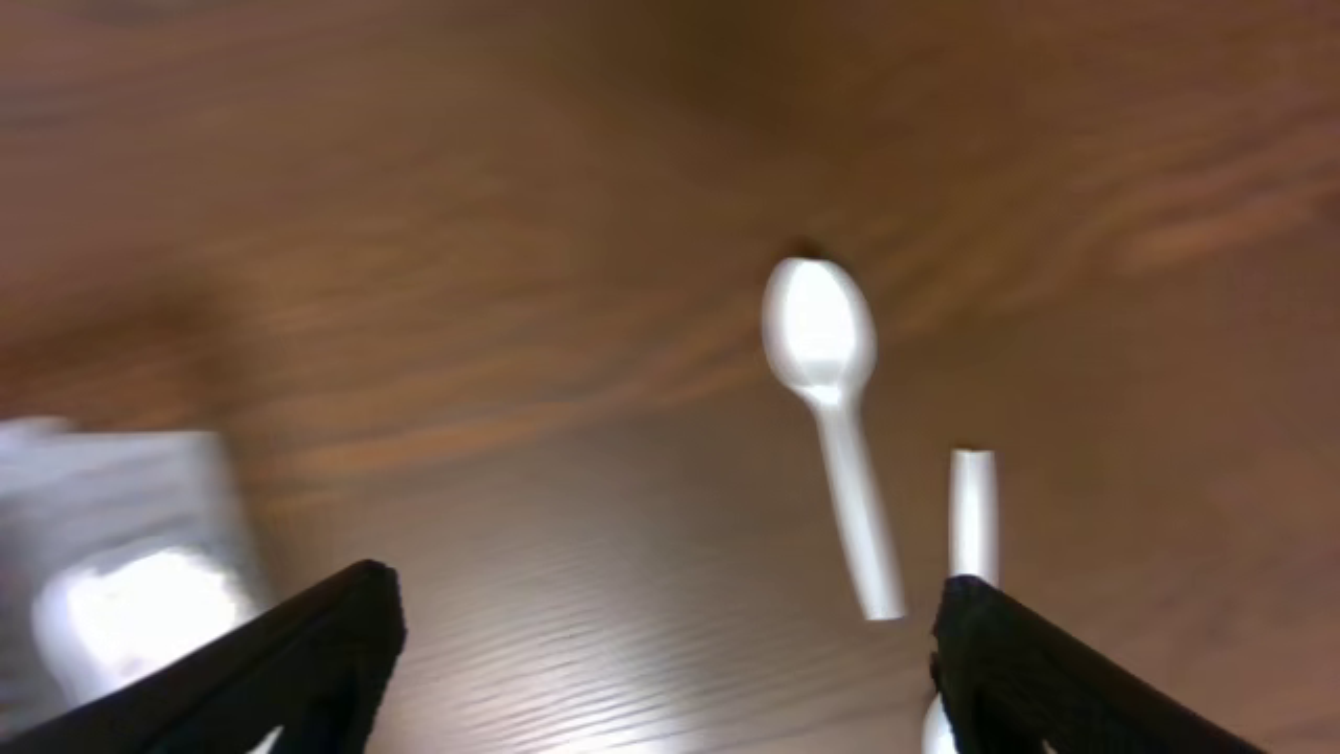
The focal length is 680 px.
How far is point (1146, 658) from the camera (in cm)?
31.3
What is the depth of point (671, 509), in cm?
31.2
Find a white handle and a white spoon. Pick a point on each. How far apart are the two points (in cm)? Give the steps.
White handle: at (872, 562), depth ≈ 31.2 cm
White spoon: at (817, 315), depth ≈ 30.8 cm
Gap in the image plane ≈ 11.6 cm
Depth gap = 31.2 − 30.8 = 0.4 cm
Total distance = √(gap in the image plane² + depth gap²) = √(11.6² + 0.4²) = 11.6 cm
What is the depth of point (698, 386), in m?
0.312
